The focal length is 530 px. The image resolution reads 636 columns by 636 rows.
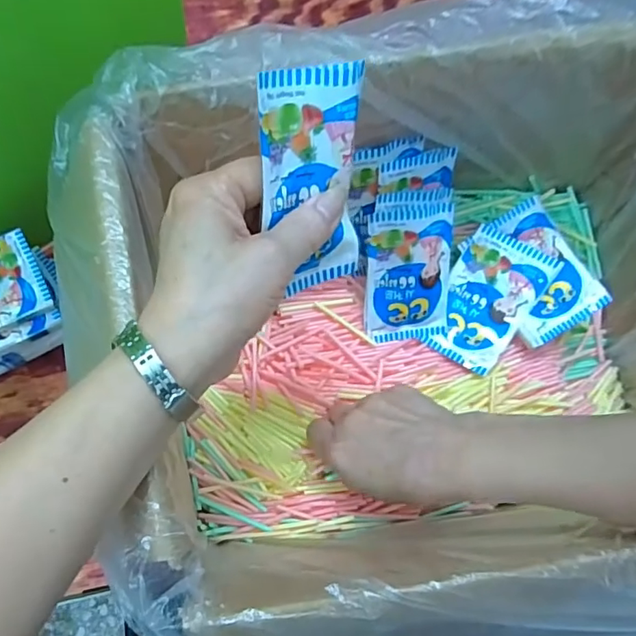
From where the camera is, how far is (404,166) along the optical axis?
0.434 metres

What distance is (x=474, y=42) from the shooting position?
0.354 meters

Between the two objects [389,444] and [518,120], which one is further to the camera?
[518,120]

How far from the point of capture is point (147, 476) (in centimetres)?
24.5

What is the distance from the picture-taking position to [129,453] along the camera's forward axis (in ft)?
0.697

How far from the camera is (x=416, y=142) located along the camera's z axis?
0.431m

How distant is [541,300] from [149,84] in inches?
13.39

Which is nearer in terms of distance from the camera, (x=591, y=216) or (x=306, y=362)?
(x=306, y=362)

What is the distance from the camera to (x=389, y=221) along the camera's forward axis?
1.429 feet

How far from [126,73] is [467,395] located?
335 millimetres

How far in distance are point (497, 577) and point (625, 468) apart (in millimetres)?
79

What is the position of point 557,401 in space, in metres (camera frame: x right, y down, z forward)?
(0.190, 0.074, 0.466)

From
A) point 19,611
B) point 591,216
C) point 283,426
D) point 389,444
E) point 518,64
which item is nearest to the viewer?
point 19,611

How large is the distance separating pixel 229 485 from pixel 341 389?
0.118m

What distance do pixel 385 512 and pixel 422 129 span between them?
10.80 inches

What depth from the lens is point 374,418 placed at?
1.166 feet

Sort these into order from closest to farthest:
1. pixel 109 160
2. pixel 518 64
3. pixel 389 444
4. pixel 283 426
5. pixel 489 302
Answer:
1. pixel 109 160
2. pixel 389 444
3. pixel 518 64
4. pixel 283 426
5. pixel 489 302

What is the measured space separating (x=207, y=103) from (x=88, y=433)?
201 millimetres

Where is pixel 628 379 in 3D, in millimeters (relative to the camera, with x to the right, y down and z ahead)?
(254, 59, 493)

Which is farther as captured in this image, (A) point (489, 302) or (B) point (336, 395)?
(A) point (489, 302)

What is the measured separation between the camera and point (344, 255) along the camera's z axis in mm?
309

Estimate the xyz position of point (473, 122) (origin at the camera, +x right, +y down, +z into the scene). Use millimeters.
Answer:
(102, -129, 422)

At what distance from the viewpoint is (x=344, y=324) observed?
17.98 inches
